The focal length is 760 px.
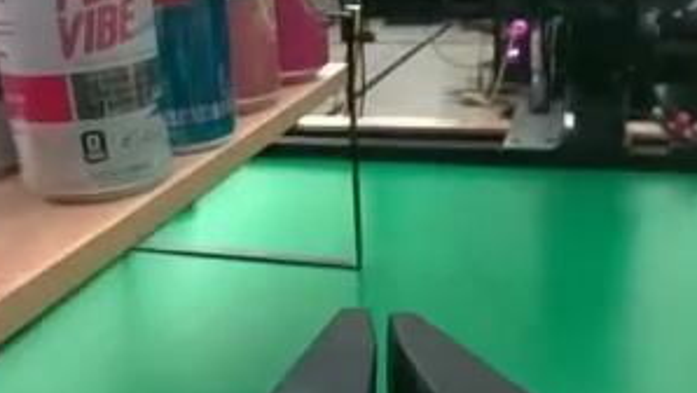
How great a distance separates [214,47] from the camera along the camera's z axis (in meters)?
0.320

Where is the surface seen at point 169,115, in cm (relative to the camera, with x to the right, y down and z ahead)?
(-7.6, -3.4, 31.8)

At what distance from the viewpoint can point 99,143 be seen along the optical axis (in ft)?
0.863

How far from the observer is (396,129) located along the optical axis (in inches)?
32.62

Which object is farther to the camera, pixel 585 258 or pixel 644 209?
pixel 644 209

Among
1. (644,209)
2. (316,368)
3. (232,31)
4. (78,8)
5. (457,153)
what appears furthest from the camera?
(457,153)

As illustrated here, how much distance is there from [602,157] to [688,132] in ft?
0.254

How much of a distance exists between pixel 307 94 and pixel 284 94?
0.013 meters

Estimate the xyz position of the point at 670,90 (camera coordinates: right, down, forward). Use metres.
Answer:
(0.421, -0.140, 1.017)

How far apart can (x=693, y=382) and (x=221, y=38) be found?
0.976 feet

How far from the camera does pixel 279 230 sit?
2.037 ft

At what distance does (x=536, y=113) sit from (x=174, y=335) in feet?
1.690

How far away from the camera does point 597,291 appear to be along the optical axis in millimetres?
499

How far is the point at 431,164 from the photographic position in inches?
29.64

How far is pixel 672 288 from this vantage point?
1.633ft

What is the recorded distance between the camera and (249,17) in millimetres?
366

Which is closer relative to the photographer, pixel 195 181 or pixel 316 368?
pixel 316 368

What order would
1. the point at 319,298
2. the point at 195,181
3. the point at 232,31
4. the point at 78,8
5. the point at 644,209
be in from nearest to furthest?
the point at 78,8, the point at 195,181, the point at 232,31, the point at 319,298, the point at 644,209

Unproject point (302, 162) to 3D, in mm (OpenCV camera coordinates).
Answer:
(-48, -35, 783)

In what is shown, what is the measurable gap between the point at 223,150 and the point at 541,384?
21.2 centimetres

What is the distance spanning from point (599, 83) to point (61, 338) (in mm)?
530

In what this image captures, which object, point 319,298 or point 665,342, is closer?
point 665,342

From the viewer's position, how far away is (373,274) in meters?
0.538
